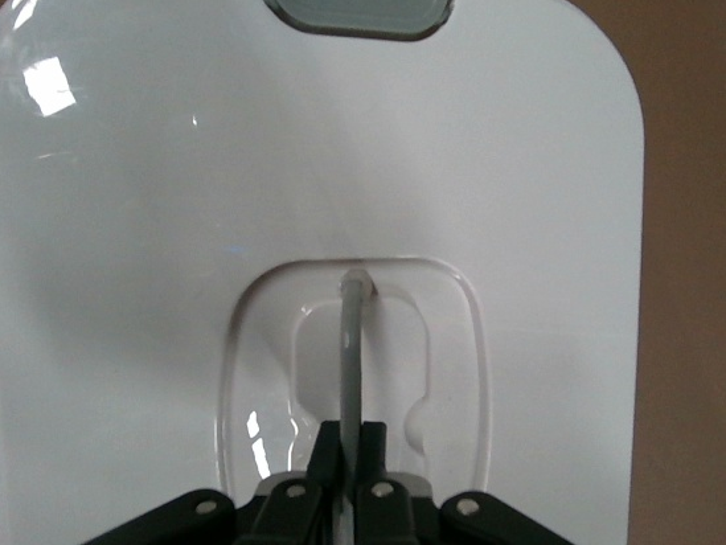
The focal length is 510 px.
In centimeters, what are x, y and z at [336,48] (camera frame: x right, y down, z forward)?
(-0.9, -7.6, 17.4)

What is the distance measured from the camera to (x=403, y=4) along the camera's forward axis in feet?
0.569

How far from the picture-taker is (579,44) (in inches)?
7.29

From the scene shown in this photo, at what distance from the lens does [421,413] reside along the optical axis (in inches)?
7.64

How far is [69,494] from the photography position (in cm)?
16.9

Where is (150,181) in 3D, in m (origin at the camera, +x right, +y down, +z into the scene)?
(-0.070, -0.030, 0.171)

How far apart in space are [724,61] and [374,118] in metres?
0.410

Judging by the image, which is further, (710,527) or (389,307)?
(710,527)

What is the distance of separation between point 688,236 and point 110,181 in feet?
1.545

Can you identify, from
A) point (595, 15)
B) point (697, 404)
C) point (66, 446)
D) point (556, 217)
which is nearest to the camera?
point (66, 446)

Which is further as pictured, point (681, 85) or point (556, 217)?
point (681, 85)

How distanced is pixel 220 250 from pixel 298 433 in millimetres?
71

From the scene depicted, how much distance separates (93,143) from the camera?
0.166 m

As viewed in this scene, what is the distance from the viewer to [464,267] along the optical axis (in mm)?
193

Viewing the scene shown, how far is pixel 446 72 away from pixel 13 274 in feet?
0.515

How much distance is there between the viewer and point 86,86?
164mm

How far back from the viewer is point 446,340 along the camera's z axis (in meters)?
0.195
